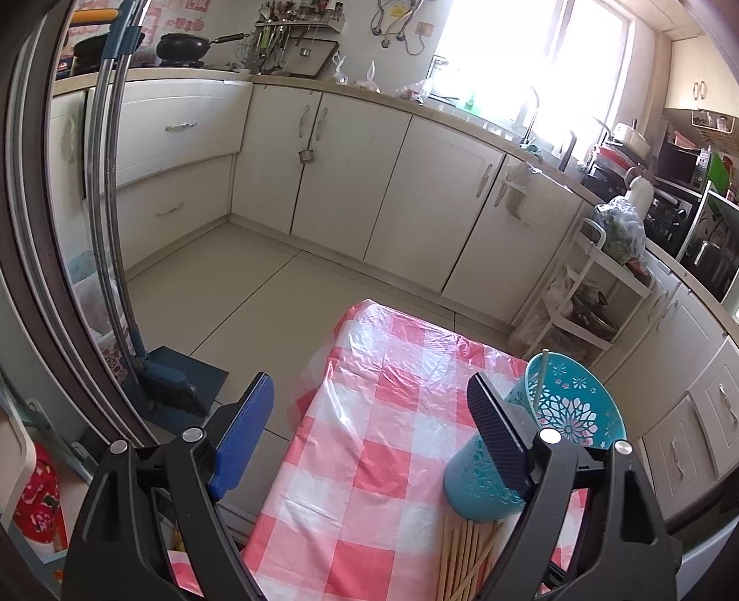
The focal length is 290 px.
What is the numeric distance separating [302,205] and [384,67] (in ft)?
3.009

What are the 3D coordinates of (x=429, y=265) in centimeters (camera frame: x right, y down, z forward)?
(25.5, -14.6, 119.2)

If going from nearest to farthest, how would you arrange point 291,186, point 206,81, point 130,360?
point 130,360 → point 206,81 → point 291,186

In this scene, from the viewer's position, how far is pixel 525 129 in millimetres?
1221

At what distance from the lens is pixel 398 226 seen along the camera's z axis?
113.6 cm

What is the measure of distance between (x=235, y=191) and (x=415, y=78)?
1104 millimetres

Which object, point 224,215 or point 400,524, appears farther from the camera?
point 224,215

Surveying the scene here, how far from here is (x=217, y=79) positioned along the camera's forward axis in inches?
28.31

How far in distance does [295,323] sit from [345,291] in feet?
0.959

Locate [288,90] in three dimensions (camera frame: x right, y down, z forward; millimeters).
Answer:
(-333, -857, 913)

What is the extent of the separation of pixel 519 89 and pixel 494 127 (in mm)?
307

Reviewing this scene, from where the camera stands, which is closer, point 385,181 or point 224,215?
point 385,181

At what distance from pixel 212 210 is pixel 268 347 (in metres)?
0.781

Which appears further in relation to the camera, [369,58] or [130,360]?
[369,58]

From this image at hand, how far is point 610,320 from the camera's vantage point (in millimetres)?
857

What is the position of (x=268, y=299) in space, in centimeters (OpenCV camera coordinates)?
(-37.4, -0.5, 102.5)

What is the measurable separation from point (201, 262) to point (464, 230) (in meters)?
1.085

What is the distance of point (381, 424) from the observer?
297mm

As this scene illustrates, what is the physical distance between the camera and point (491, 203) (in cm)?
97.1

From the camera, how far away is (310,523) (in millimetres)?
189

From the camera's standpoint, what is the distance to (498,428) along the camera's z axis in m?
0.083

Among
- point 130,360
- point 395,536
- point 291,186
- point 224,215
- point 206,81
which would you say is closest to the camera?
point 395,536

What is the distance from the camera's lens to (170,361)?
672mm
